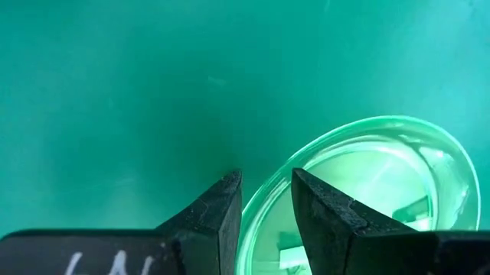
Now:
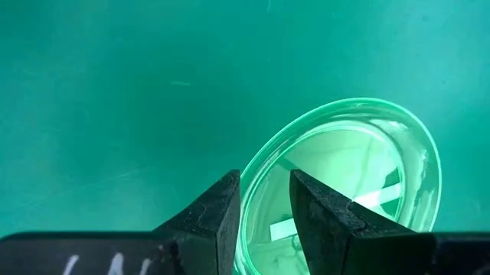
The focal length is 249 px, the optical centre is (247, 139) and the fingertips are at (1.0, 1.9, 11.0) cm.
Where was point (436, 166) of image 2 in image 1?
[476, 204]
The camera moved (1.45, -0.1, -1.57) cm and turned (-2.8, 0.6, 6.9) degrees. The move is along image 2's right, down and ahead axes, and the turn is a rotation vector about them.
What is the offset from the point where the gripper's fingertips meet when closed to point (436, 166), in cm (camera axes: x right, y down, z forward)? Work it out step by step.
In image 1: (476, 204)
Lens distortion: small
Without the rotation = (476, 204) rotated by (2.8, -0.6, -6.9) degrees = (475, 163)
Parallax in x = 475 - 436 = 39 px
Pixels from centre = 475 - 247 = 228 px
Depth = (focal length * move right - pixels from centre * move ahead) / parallax = (249 * 1.45 - 228 * (-1.57)) / 39 = (361.05 - (-357.96)) / 39 = 719.01 / 39 = 18.4 cm
Right of the camera: about 14.3 cm
Down from the camera: about 2.0 cm
From the fingertips = (right, down, depth) - fingertips = (14.3, 2.0, 18.4) - (1.0, 1.9, 11.0) = (13.3, 0.1, 7.4) cm
Is that point where the fingertips would close? no
